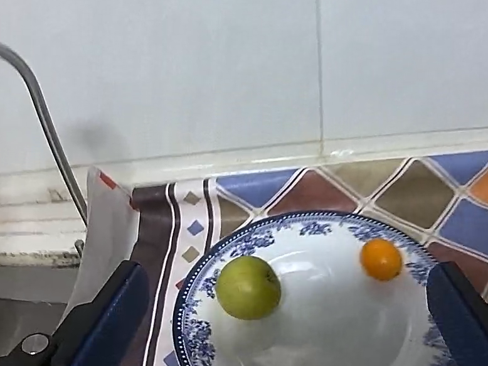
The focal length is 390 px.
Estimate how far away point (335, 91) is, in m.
0.360
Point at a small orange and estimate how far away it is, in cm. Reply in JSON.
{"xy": [381, 259], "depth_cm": 29.6}
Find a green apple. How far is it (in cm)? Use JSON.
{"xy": [248, 290], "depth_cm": 26.2}
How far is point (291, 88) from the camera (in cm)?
35.5
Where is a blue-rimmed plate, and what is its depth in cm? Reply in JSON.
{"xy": [349, 353], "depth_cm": 24.9}
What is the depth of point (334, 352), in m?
0.251
